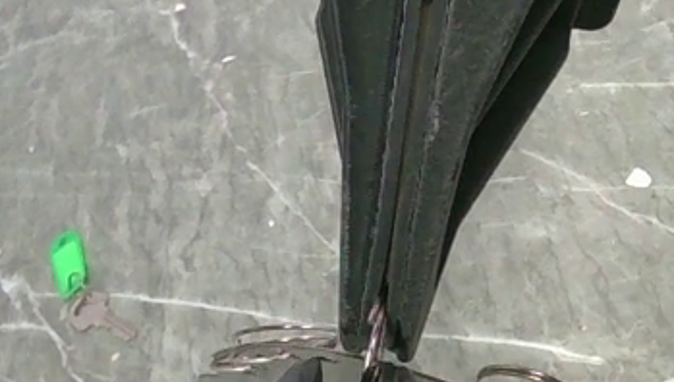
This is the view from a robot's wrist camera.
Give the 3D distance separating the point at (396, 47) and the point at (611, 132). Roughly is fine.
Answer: roughly 26 cm
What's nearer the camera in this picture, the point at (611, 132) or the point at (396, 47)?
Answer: the point at (396, 47)
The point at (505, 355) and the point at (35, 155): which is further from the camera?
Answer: the point at (35, 155)
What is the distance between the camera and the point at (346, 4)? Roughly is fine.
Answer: roughly 12 cm
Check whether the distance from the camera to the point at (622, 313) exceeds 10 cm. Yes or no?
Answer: yes
